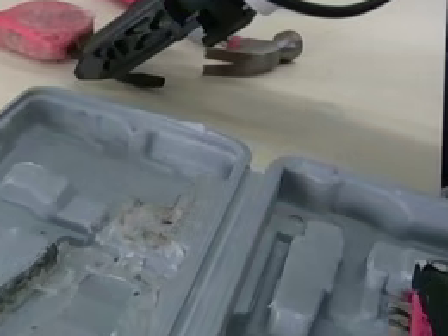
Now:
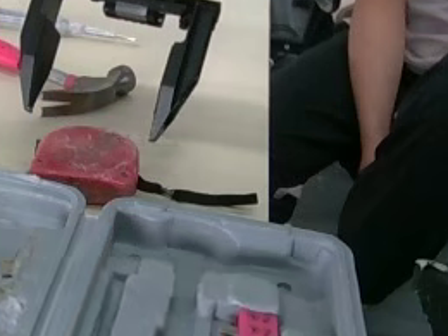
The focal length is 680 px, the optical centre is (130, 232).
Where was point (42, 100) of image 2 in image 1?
[204, 58]
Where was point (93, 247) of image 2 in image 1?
[259, 202]
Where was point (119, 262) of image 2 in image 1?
[282, 222]
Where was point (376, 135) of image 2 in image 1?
out of view
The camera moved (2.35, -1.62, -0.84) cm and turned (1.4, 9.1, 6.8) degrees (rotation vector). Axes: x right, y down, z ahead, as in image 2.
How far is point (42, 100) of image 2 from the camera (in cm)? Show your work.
Match in image 1: (204, 58)
Lens distortion: small
Corrected for the turn = (204, 58) rotated by (-1.4, -9.1, -6.8) degrees = (76, 75)
Disparity in x = 76 - 42 = 34 px
Pixels from centre = 76 - 130 = -54 px
Depth = (focal length * move right - pixels from centre * move ahead) / disparity = (680 * 2.35 - (-54) * (-0.84)) / 34 = (1598 - 45.36) / 34 = 1552.64 / 34 = 45.7 cm
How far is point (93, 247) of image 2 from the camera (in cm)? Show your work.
Match in image 1: (259, 202)
Lens distortion: small
Corrected for the turn = (259, 202) rotated by (-1.4, -9.1, -6.8) degrees = (146, 211)
Disparity in x = 146 - 93 = 53 px
Pixels from centre = 146 - 130 = 16 px
Depth = (focal length * move right - pixels from centre * move ahead) / disparity = (680 * 2.35 - 16 * (-0.84)) / 53 = (1598 - (-13.44)) / 53 = 1611.44 / 53 = 30.4 cm
